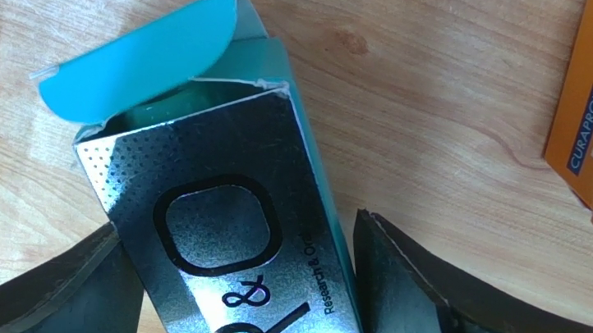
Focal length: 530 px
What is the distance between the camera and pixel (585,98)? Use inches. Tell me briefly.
The camera is separated from pixel (585,98) by 5.1 inches.

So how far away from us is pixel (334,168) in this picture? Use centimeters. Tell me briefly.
Seen from the camera, pixel (334,168) lies at a depth of 15.2 centimeters.

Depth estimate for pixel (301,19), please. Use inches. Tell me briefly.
The z-distance from the camera to pixel (301,19) is 5.2 inches.

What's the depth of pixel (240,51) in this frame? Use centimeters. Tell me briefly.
Looking through the camera, pixel (240,51) is about 11.2 centimeters away.

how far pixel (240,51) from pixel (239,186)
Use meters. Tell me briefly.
Pixel (240,51) and pixel (239,186) are 0.029 meters apart.

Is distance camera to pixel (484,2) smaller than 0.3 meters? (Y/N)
Y

